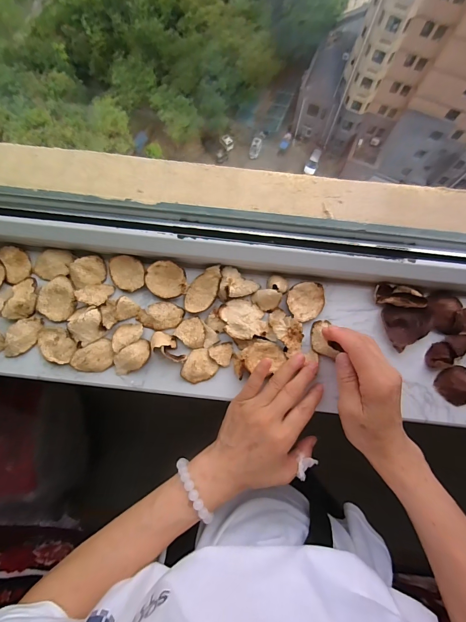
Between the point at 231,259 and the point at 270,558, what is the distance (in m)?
0.293

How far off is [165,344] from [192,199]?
206 millimetres

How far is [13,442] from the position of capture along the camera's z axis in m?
0.776

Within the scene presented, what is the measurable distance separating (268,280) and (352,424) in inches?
7.21

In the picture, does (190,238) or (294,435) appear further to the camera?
(190,238)

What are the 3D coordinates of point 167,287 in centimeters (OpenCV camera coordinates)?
(-8.0, -2.9, 39.5)

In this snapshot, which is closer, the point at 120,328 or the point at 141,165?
the point at 120,328

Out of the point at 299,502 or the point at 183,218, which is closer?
the point at 183,218

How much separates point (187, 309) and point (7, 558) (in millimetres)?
717

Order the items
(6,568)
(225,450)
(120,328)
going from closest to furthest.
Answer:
(225,450), (120,328), (6,568)

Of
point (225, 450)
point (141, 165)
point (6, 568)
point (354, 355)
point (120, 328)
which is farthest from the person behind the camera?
point (6, 568)

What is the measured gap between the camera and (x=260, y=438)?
32.2 centimetres

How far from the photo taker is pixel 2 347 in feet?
1.236

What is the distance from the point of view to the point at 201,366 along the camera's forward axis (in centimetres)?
36.9

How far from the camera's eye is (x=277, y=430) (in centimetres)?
32.1

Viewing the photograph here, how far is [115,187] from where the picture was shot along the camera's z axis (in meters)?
0.444

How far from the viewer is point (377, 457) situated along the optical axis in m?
0.312

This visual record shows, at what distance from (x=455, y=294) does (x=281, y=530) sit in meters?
0.339

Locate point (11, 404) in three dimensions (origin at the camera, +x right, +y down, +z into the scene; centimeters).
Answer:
(-53.6, 22.6, 78.2)

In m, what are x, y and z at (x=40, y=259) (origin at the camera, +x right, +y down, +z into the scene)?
(-0.235, -0.062, 0.397)

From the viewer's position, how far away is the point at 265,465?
0.324m

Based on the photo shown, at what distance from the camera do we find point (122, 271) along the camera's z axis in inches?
15.63

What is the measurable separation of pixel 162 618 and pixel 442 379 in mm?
350
